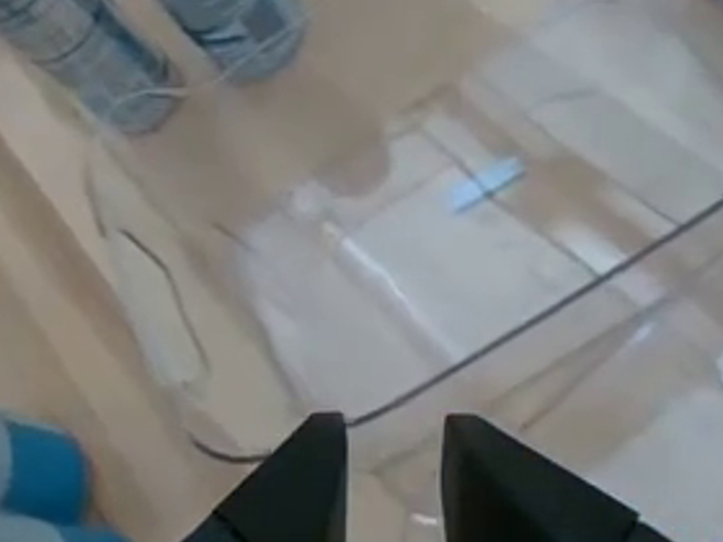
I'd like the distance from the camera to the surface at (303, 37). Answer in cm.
About 45.6cm from the camera.
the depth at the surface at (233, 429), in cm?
The depth is 38.8cm.
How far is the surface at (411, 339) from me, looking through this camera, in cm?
Around 37.4cm.
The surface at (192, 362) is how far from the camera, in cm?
The depth is 40.9cm.
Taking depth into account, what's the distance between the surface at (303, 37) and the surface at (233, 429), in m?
approx 0.214m
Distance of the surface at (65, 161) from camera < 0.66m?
yes
